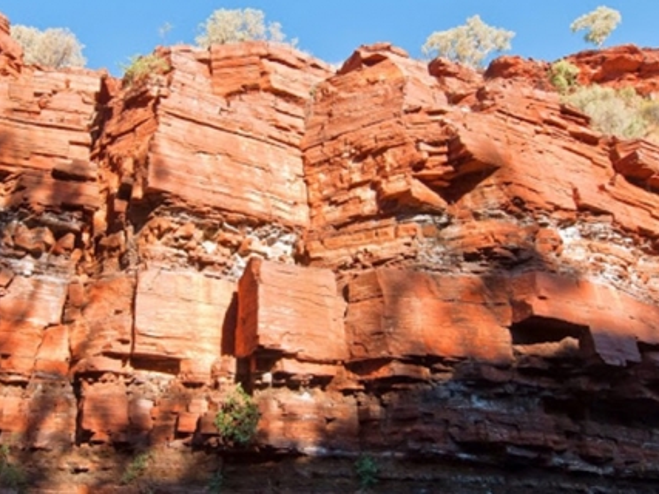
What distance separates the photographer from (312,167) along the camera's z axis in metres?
15.7

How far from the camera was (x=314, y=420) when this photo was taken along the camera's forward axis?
11.6m

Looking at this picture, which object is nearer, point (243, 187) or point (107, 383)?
point (107, 383)

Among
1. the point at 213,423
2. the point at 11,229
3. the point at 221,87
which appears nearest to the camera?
the point at 213,423

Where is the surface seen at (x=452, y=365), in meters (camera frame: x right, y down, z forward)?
(1.83, 1.76, 12.24)

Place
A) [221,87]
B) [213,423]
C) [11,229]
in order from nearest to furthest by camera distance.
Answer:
1. [213,423]
2. [11,229]
3. [221,87]

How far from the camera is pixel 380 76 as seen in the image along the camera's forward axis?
16513 mm

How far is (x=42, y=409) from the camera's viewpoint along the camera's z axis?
11898 mm

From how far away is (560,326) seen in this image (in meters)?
12.9

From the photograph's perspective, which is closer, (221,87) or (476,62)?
(221,87)

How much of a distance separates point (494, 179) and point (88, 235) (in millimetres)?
7216

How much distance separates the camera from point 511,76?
30.1 metres

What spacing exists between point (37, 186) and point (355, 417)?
676 cm

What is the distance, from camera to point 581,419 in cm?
1310

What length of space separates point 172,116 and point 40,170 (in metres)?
2.53

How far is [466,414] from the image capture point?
11795 mm

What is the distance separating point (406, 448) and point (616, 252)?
605 cm

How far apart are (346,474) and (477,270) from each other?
4.17m

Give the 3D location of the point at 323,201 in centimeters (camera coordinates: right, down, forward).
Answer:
(-12, -85, 1515)

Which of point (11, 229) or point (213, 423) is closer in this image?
point (213, 423)

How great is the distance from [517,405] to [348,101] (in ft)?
22.7

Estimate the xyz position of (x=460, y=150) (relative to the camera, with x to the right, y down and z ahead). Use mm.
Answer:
(2269, -1676, 14310)

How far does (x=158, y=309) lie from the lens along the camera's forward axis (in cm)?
1245
